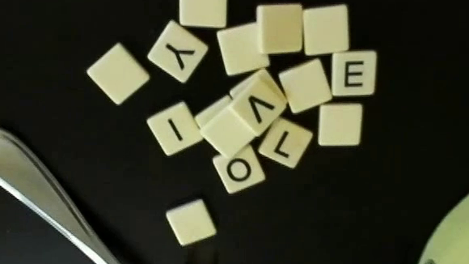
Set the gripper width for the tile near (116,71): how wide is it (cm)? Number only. 2
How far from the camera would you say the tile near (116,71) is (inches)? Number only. 10
